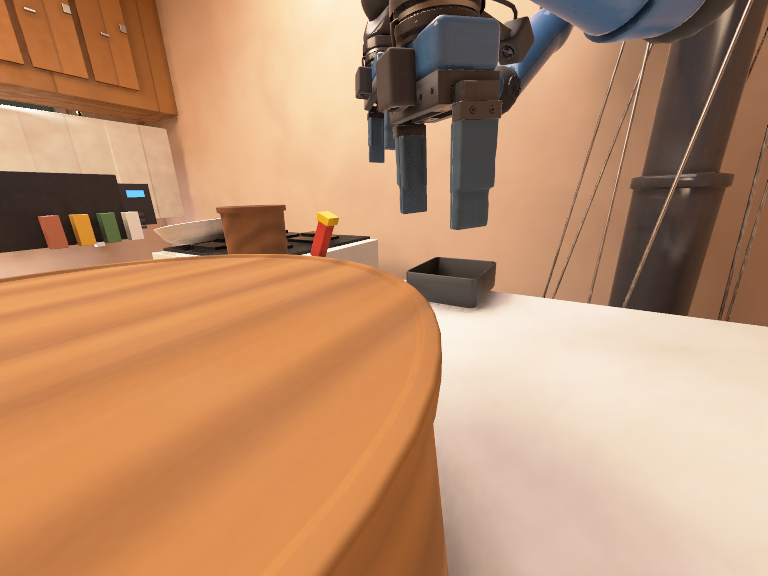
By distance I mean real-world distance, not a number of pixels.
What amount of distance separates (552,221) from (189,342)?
1.287 m

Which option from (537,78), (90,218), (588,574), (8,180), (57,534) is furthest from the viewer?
(90,218)

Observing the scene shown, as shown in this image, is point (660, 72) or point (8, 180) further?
point (8, 180)

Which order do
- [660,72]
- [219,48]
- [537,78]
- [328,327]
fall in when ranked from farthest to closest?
1. [219,48]
2. [537,78]
3. [660,72]
4. [328,327]

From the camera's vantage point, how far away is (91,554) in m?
0.038

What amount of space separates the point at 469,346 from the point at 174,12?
2.777 metres

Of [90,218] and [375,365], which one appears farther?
[90,218]

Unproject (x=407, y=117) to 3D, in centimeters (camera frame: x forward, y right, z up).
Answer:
(25.3, 2.0, 14.2)

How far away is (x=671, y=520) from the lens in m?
0.162

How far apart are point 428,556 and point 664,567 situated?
0.149 m

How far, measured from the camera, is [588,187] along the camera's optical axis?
3.478ft

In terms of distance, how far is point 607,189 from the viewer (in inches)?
40.73

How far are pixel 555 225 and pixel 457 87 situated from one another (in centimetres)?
112.3

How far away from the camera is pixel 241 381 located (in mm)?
73

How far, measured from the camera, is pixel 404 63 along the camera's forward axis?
0.217 m

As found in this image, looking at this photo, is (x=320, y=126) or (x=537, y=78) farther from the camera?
(x=320, y=126)

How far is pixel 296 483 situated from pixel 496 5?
1492mm

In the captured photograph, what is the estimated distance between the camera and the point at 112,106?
193.0 cm

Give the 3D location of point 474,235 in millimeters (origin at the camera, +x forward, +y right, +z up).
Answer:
(1308, 390, 226)

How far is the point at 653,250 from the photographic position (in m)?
0.739

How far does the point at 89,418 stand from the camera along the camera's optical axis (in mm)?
62

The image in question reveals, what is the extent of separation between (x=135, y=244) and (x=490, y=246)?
2.778m

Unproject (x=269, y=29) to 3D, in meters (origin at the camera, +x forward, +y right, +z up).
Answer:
(1.577, -0.595, 1.342)
